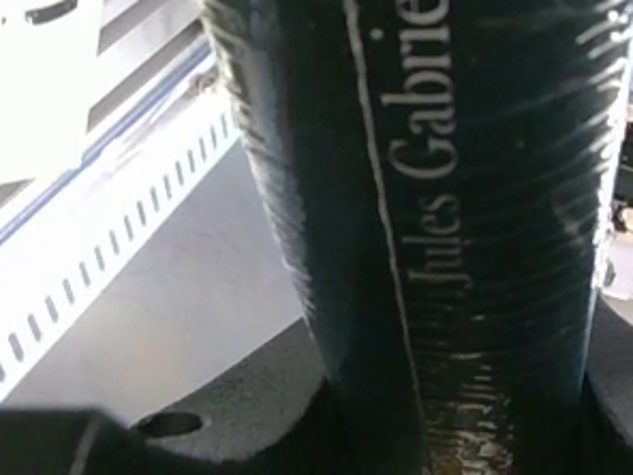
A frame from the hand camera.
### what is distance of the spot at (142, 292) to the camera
Around 45.7 cm.

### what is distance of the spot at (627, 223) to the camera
Around 400.0 cm.

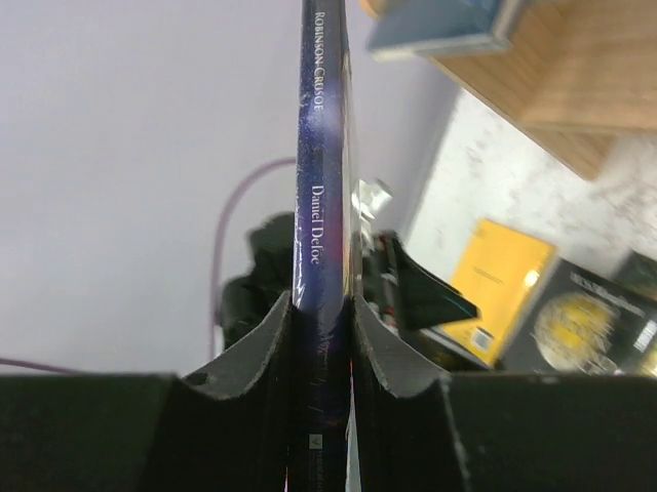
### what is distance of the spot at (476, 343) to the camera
Around 68.0 cm.

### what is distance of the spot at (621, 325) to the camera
Around 50.0 cm.

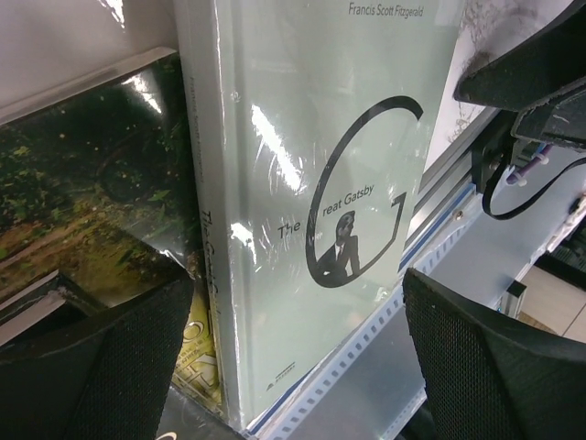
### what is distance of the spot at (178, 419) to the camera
Around 16.1 cm.

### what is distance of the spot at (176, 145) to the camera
Around 11.8 cm.

